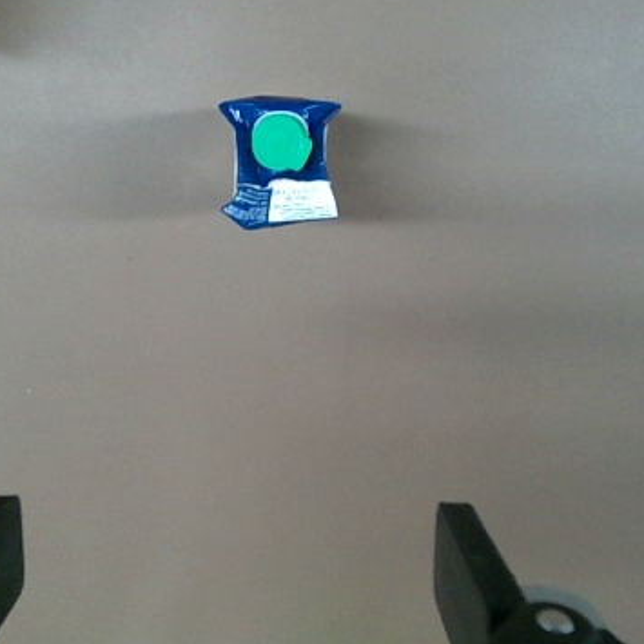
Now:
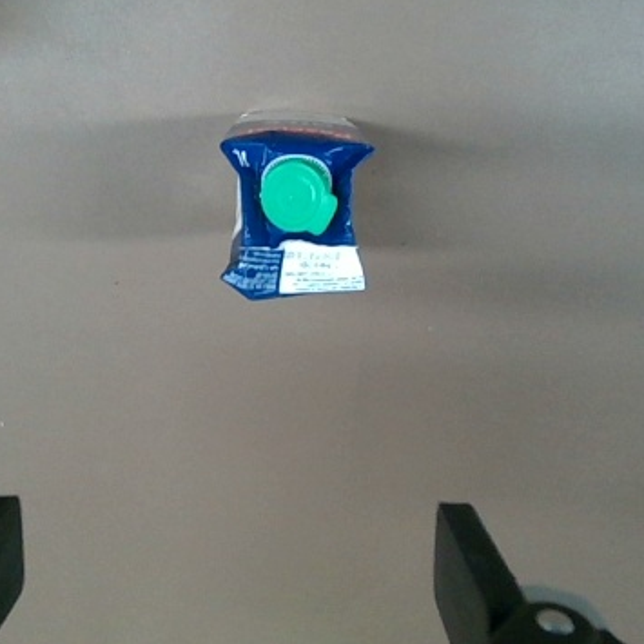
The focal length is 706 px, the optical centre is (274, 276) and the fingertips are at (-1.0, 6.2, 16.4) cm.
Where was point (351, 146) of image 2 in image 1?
[323, 104]
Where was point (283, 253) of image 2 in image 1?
[271, 191]
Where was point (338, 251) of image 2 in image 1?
[314, 185]
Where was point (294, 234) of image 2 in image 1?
[279, 174]
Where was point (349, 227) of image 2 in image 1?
[323, 166]
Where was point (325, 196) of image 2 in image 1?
[303, 140]
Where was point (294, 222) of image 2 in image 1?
[279, 162]
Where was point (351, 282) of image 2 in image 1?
[326, 210]
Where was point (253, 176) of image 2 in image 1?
[245, 130]
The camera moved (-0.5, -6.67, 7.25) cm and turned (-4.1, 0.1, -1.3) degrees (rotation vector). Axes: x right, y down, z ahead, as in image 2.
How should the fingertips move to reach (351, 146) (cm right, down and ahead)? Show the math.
In image 1: (323, 104)
Lens distortion: small
Without the rotation = (323, 104) rotated by (4.1, -0.1, 1.3) degrees = (327, 51)
Shift in y = 51 - 146 = -95 px
Pixels from centre = 51 - 276 = -225 px
Depth = (focal length * move down - pixels from centre * move ahead) / shift = (706 * (-6.67) - (-225) * 7.25) / (-95) = (-4709.02 - (-1631.25)) / (-95) = -3077.77 / (-95) = 32.4 cm
Right of the camera = (x - centre x) * depth / focal length = (351 - 274) * 32.4 / 706 = 3.5 cm
Down from the camera = (y - centre y) * depth / focal length = (146 - 276) * 32.4 / 706 = -6.0 cm
Offset = (right, down, depth) - fingertips = (3.5, -6.0, 32.4) - (-1.0, 6.2, 16.4) = (4.5, -12.2, 16.0) cm
Would closing now pinch that exact spot? no
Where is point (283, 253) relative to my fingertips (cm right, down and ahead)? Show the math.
In image 1: (271, 191)
Lens distortion: small
Without the rotation = (271, 191) rotated by (4.1, -0.1, 1.3) degrees = (272, 139)
Shift in y = 139 - 253 = -114 px
Pixels from centre = 139 - 276 = -137 px
Depth = (focal length * move down - pixels from centre * move ahead) / shift = (706 * (-6.67) - (-137) * 7.25) / (-114) = (-4709.02 - (-993.25)) / (-114) = -3715.77 / (-114) = 32.6 cm
Right of the camera = (x - centre x) * depth / focal length = (283 - 274) * 32.6 / 706 = 0.4 cm
Down from the camera = (y - centre y) * depth / focal length = (253 - 276) * 32.6 / 706 = -1.1 cm
Offset = (right, down, depth) - fingertips = (0.4, -1.1, 32.6) - (-1.0, 6.2, 16.4) = (1.4, -7.3, 16.2) cm
Would closing now pinch that exact spot? no
